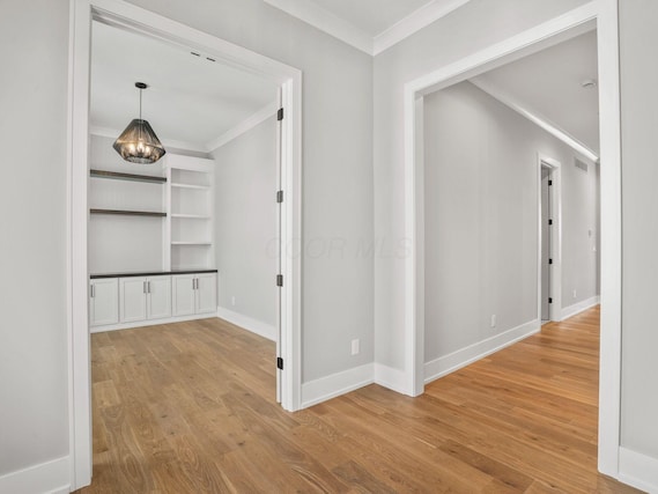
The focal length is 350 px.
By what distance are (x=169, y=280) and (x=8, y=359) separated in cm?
388

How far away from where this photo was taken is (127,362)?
351 cm

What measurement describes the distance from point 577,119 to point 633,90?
12.1ft

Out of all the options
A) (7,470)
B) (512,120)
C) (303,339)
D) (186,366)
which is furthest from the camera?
(512,120)

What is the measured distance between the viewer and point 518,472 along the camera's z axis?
5.68 feet

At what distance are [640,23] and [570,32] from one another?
13.4 inches

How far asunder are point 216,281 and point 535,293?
4739mm

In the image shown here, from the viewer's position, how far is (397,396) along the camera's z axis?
2.67 m

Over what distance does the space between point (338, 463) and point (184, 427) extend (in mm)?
1046

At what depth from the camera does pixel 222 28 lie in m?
2.15

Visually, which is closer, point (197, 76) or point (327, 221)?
point (327, 221)

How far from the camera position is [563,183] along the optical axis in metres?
5.29

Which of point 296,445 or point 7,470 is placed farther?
point 296,445

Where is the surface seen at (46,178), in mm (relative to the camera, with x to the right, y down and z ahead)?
(-1291, -312, 1628)

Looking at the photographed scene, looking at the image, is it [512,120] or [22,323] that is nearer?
[22,323]

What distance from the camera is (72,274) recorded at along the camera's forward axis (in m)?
1.66

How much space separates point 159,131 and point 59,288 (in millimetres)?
4341

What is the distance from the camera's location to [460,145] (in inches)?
133

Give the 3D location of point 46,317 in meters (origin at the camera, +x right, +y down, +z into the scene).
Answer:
(-1.29, 0.32, 1.63)

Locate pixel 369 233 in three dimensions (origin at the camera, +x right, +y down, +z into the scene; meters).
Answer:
(0.35, -0.12, 2.94)

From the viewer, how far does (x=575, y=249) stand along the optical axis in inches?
227

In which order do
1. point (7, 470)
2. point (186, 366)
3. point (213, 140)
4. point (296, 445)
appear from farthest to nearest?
point (213, 140) → point (186, 366) → point (296, 445) → point (7, 470)

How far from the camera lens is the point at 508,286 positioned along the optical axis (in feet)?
12.9
